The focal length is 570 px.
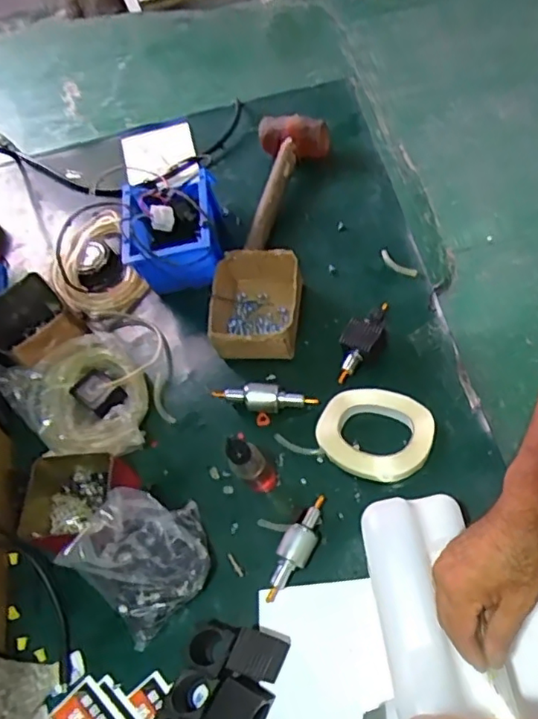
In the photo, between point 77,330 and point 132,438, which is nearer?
point 132,438

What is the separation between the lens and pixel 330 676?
533mm

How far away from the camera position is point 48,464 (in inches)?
27.11

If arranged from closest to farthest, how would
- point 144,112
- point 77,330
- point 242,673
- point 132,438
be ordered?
point 242,673, point 132,438, point 77,330, point 144,112

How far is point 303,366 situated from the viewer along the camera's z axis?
0.733 m

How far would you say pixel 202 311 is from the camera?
32.52 inches

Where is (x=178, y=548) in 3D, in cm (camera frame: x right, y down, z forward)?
(-9.1, 20.5, 61.1)

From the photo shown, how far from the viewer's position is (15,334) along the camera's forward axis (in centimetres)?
86.9

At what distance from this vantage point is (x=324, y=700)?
520 millimetres

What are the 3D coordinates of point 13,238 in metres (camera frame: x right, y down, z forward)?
(-0.356, -0.158, 0.984)

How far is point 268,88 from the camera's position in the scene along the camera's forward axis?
2429 millimetres

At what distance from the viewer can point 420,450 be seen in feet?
2.005

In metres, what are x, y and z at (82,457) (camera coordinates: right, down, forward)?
(-0.204, 0.121, 0.703)

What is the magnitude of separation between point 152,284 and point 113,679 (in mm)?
498

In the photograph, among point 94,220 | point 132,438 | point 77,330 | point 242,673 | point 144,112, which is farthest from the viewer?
point 144,112

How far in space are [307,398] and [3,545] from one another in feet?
1.212

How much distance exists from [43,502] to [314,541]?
12.69 inches

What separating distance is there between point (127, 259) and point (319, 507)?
41.1 centimetres

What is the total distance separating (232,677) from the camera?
524 millimetres

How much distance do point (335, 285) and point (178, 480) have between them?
33.3cm

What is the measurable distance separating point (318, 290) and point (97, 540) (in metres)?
0.419

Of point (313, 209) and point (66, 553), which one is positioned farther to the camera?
point (313, 209)

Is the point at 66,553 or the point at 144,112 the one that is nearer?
the point at 66,553
